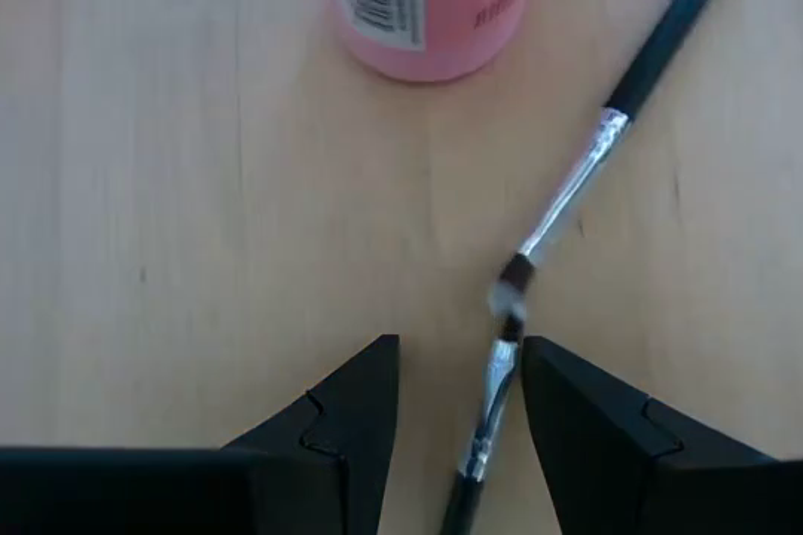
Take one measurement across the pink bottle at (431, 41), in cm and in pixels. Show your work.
Actual size ≈ 3.7 cm
Opposite edges: (344, 41), (506, 41)
Apparent size = 506 - 344 = 162 px
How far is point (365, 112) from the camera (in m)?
0.118
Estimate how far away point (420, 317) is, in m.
0.111
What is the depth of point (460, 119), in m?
0.117
